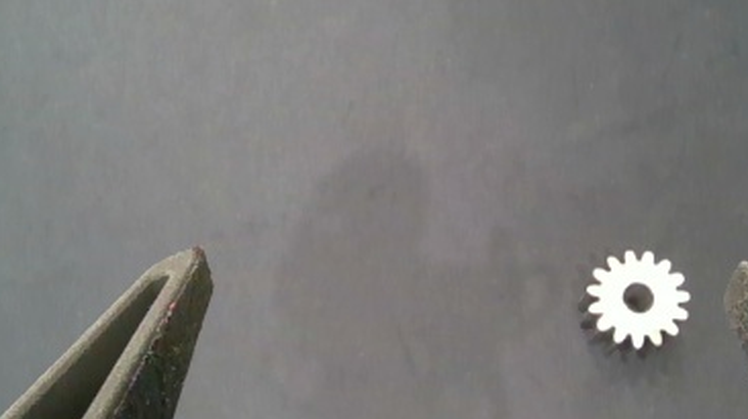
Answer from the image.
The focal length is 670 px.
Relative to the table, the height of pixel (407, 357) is 0 centimeters.
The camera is 35 centimeters above the table.
